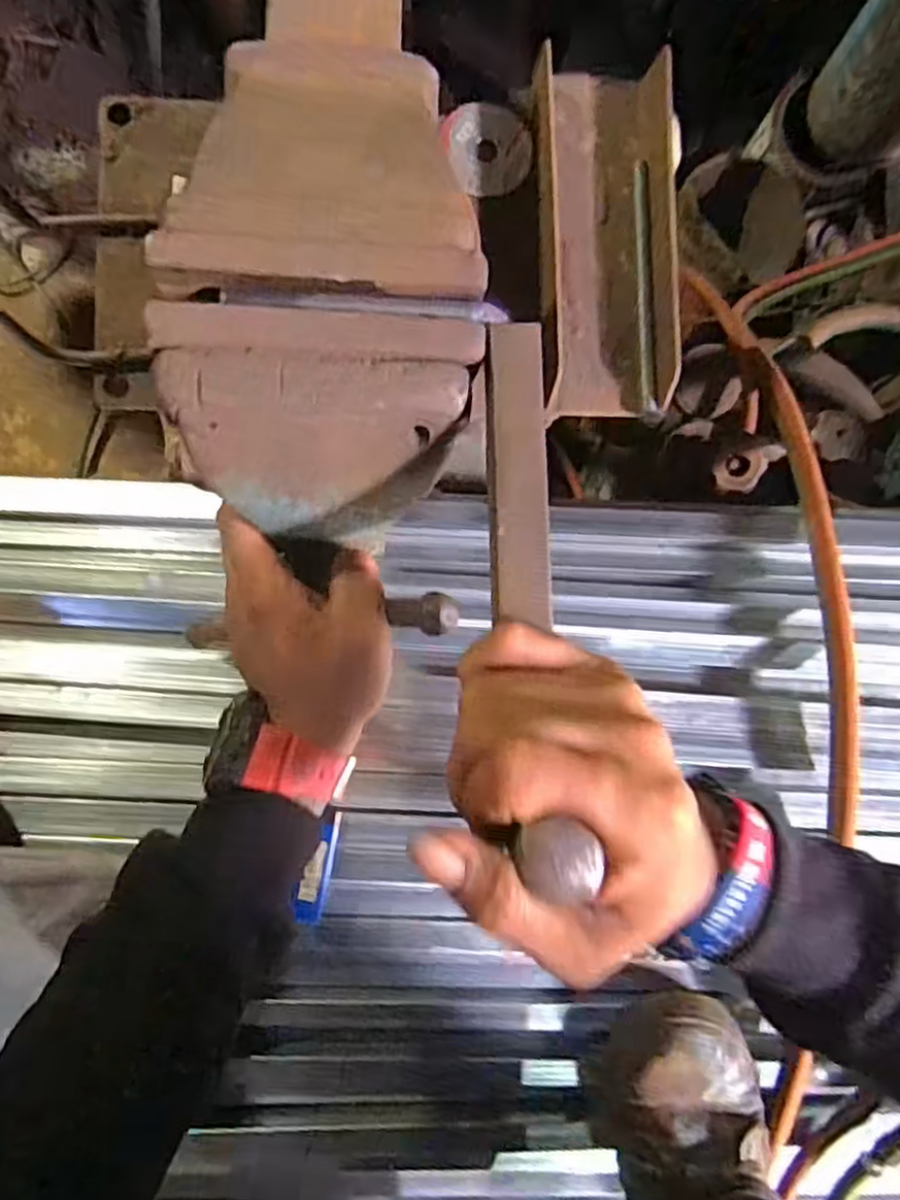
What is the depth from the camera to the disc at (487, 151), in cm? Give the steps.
Opposite edges: (485, 102), (485, 199)
Physical span across the line of sight ≈ 6.4 cm
Span in pixels = 199 - 102 = 97 px
Focal length ≈ 740 px
Depth = focal length * physical span / span in pixels = 740 * 6.4 / 97 = 48.8 cm
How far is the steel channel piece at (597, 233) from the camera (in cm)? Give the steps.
Opposite edges: (602, 77), (617, 417)
Physical span across the line of sight ≈ 22.2 cm
Span in pixels = sqrt((617 - 602)^2 + (417 - 77)^2) = 340 px
Depth = focal length * physical span / span in pixels = 740 * 22.2 / 340 = 48.3 cm
